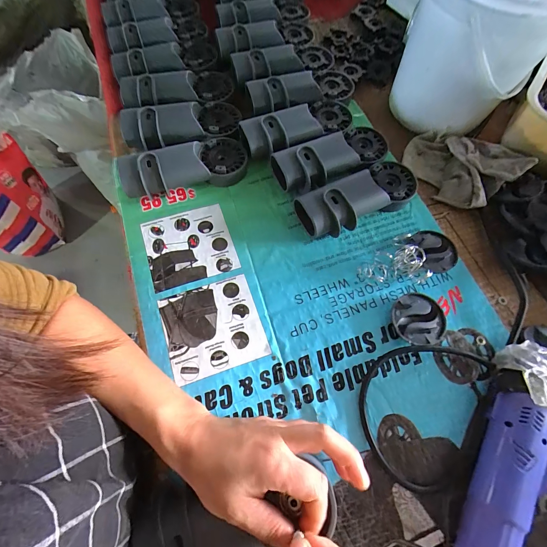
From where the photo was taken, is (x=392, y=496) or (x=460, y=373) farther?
(x=460, y=373)

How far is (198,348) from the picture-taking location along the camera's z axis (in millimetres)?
305

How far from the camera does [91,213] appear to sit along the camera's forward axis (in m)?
1.211

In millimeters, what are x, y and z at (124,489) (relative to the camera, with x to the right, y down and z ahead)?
(-111, 159, 206)

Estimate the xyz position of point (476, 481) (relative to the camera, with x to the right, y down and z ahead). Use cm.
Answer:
(18.0, 18.6, 25.6)

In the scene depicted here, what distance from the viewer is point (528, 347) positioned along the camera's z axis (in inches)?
11.34

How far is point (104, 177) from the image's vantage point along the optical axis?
100.4 cm

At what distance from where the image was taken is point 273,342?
314mm

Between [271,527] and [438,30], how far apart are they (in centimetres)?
51.4

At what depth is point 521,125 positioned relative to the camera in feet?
1.264

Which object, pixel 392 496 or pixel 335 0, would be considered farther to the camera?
pixel 335 0

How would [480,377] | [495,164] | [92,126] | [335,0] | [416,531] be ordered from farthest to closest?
[92,126]
[335,0]
[495,164]
[480,377]
[416,531]

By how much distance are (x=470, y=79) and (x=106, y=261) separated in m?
1.165

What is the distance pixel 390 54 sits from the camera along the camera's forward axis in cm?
48.5

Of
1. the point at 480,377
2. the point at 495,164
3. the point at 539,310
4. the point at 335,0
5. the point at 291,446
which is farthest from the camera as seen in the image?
the point at 335,0

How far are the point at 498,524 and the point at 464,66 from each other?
0.463 m

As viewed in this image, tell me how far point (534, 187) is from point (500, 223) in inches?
2.45

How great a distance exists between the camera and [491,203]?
14.91 inches

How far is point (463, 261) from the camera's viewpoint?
35.7 centimetres

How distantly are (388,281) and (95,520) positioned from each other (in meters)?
0.330

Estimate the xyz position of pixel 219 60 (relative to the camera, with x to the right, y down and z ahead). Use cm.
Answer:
(-8.6, -33.5, 45.1)

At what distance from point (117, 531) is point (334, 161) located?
1.374 ft

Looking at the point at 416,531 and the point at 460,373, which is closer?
the point at 416,531
